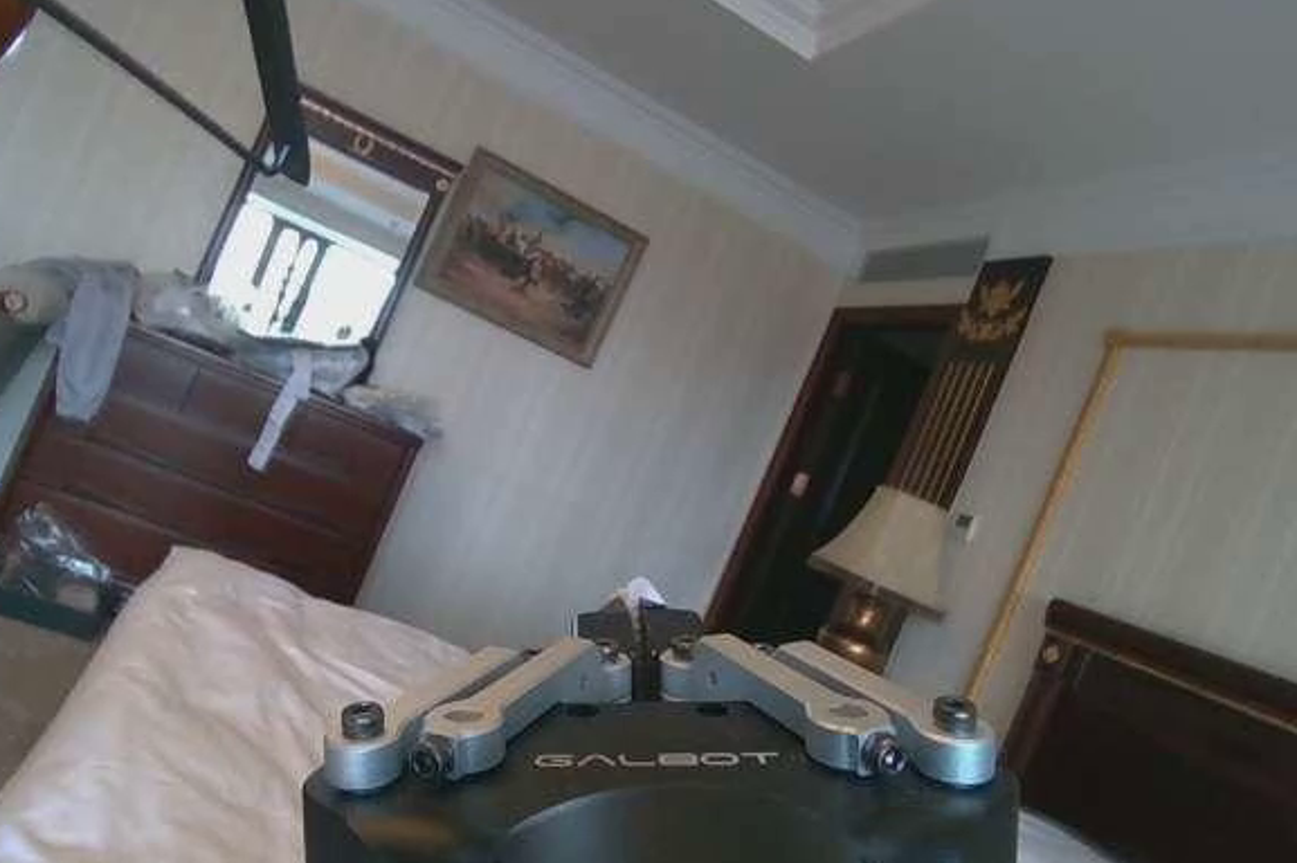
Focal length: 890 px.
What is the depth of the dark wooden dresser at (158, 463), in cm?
276.4
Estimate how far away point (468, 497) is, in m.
3.651
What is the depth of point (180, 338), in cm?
286.4
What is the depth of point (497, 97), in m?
3.526
